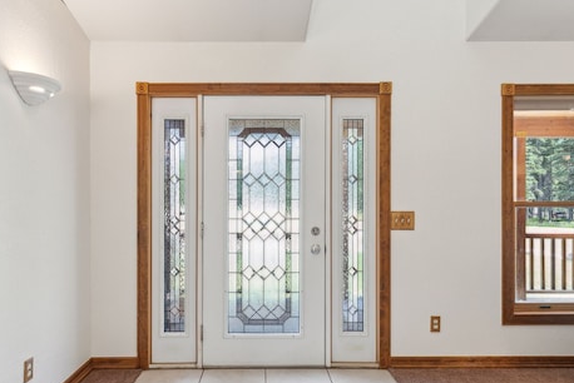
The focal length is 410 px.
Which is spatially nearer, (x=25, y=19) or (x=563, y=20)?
(x=25, y=19)

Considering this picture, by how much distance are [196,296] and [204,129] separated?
3.79 ft

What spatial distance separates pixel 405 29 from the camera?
2914 mm

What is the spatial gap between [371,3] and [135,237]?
2299mm

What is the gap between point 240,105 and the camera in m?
2.85

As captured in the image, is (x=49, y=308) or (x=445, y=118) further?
(x=445, y=118)

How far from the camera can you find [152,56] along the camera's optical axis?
2.81 meters

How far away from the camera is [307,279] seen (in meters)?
2.86

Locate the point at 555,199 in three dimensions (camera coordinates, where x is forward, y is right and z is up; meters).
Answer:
(3.06, 1.93, -0.06)

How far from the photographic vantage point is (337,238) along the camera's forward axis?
2.89m

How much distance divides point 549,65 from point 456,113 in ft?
2.36

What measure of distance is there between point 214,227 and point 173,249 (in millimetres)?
335

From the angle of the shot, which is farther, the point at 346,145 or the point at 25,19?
the point at 346,145

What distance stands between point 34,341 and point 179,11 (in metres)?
2.07

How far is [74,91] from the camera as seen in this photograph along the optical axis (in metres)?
2.57

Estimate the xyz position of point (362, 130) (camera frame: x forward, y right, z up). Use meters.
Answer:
(2.91, 0.52, 0.42)

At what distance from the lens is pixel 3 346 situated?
1839 mm

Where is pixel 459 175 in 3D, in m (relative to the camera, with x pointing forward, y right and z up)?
(2.92, 1.19, 0.11)

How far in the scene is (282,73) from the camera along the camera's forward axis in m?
2.86

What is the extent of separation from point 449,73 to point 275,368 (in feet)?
7.77

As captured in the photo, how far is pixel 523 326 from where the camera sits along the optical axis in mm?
2932
